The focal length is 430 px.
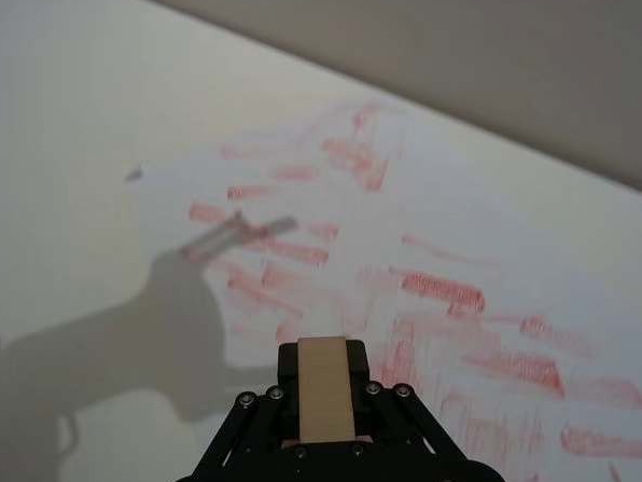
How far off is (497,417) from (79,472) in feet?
0.581

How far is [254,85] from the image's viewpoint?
34.3 centimetres

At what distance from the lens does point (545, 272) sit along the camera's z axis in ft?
0.759

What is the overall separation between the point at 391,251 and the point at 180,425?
0.138m

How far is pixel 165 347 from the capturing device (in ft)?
0.667

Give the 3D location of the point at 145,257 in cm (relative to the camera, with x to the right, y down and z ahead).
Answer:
(-9.9, 0.9, 23.8)

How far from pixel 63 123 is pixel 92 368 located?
211 millimetres

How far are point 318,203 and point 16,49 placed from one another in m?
0.345

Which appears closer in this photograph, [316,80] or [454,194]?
[454,194]

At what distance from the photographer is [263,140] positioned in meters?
0.302

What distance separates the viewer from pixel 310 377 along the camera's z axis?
0.143m

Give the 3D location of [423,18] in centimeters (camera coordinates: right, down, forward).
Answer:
(7.4, -16.0, 30.7)

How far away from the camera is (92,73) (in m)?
0.359

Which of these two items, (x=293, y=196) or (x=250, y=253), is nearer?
(x=250, y=253)

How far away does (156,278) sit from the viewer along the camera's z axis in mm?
228

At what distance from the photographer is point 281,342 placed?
0.206m

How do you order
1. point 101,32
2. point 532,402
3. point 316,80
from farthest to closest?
point 101,32 → point 316,80 → point 532,402

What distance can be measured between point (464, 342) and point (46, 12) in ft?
1.650

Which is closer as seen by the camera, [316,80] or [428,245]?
[428,245]

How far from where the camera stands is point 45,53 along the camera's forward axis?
1.246 ft

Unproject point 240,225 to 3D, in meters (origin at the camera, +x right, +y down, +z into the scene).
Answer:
(-0.048, -0.009, 0.252)

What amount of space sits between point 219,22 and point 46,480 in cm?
39.9

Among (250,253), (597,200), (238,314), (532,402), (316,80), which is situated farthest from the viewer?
(316,80)
